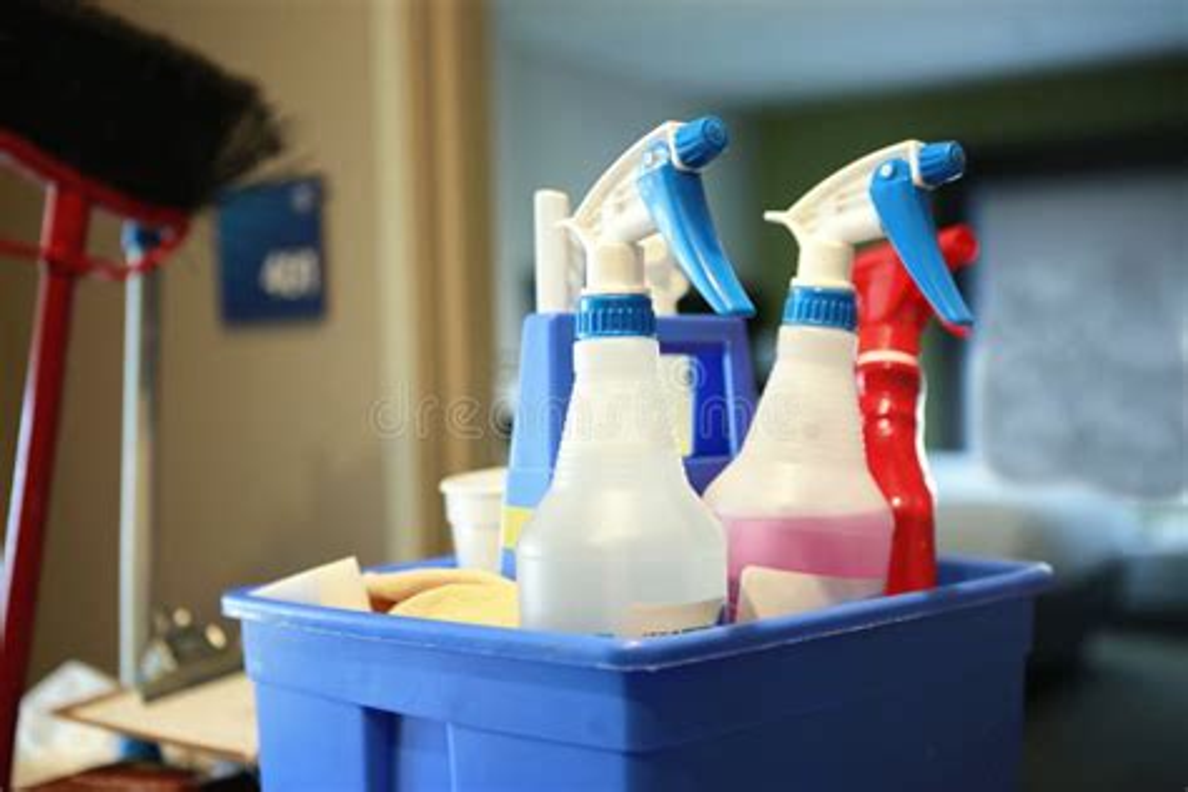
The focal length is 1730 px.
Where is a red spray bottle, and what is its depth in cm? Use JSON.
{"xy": [901, 397], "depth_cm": 83.1}
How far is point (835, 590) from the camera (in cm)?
75.5
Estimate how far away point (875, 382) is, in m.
0.83
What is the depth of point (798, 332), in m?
0.78
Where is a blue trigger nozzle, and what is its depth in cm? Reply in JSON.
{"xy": [921, 226], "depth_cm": 75.4}
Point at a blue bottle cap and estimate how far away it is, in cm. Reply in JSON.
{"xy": [615, 317], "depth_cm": 72.7}
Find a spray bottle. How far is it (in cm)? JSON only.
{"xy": [622, 419], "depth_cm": 72.1}
